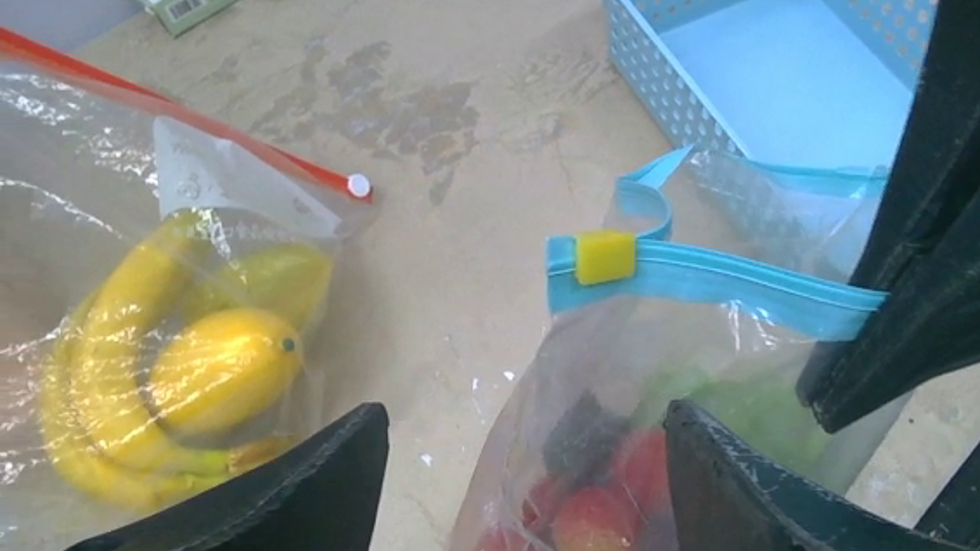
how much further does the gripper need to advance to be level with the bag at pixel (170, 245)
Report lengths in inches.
Estimated 6.6 inches.
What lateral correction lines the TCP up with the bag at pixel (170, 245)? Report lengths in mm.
Looks like 188 millimeters to the left.
